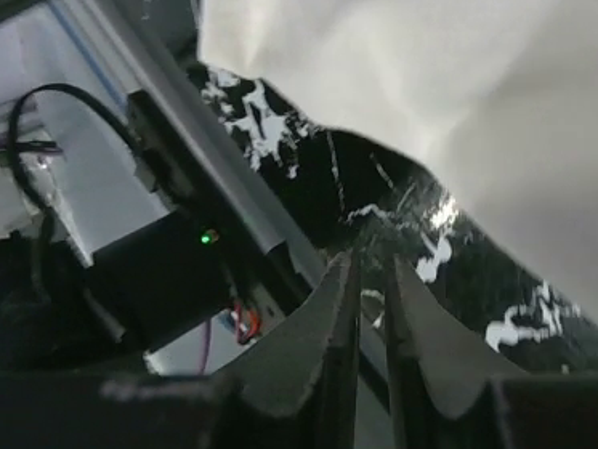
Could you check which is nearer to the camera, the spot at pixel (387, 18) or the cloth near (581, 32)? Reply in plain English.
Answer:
The cloth near (581, 32).
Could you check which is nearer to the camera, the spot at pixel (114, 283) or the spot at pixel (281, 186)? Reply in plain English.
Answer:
The spot at pixel (281, 186).
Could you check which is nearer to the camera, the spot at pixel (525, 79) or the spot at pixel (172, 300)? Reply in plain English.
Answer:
The spot at pixel (525, 79).
